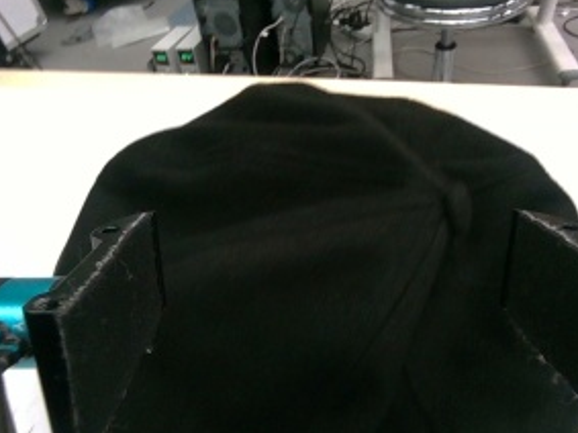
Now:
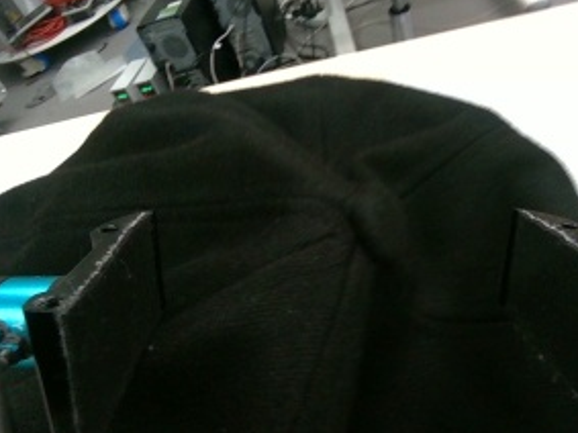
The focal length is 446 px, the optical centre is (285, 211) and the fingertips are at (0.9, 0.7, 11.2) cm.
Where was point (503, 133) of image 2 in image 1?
[538, 174]
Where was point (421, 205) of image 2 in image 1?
[470, 207]
